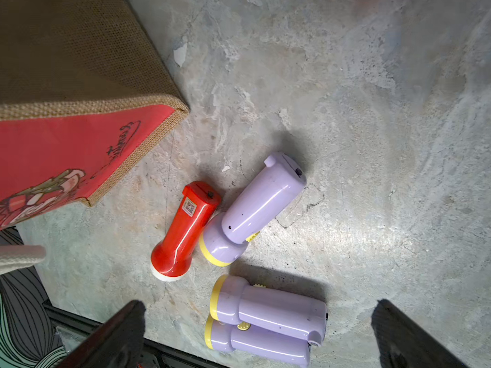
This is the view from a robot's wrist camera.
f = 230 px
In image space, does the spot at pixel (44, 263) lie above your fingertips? Yes.
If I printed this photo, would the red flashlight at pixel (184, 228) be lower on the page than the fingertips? No.
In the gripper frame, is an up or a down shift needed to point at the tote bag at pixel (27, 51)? Go up.
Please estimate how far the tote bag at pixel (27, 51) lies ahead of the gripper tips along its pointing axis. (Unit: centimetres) 10.4cm or so.
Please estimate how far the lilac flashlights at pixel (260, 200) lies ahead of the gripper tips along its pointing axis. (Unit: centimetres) 10.6cm or so.
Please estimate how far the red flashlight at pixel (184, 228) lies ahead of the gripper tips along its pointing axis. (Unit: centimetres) 13.5cm or so.
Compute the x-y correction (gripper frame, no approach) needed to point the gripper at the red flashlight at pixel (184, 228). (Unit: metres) It's 0.075m left and 0.062m down.
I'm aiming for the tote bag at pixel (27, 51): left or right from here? I'm going with left.
